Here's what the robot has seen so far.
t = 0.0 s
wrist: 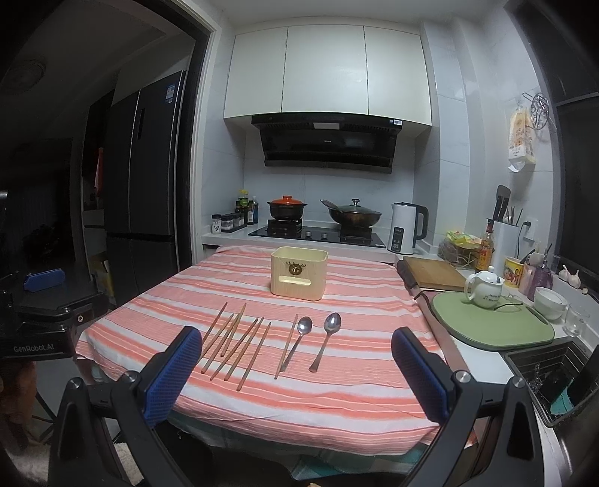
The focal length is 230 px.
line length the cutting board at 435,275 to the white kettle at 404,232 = 35.7 centimeters
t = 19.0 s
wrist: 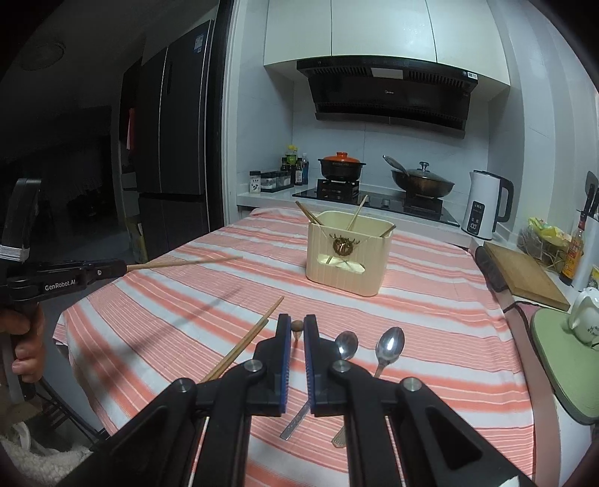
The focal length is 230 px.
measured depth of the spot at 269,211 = 93.4 centimeters
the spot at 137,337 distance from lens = 29.5 centimeters
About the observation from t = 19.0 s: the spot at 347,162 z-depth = 101.7 centimeters
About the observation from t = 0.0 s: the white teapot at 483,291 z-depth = 45.4 centimeters
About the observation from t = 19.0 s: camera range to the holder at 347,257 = 42.5 centimeters
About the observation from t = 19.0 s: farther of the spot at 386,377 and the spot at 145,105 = the spot at 145,105
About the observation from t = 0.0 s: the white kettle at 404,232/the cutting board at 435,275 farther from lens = the white kettle
